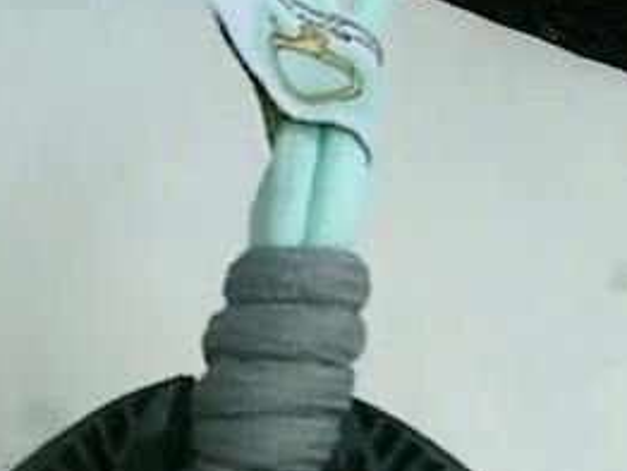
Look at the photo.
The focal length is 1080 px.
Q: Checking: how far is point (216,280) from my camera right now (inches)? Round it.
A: 15 in
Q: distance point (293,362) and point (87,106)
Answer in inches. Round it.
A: 13 in
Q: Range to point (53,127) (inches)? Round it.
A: 17 in
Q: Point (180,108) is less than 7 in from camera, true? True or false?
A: false
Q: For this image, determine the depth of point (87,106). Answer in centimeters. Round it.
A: 44 cm
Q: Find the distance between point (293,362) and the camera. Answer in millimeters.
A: 132 mm
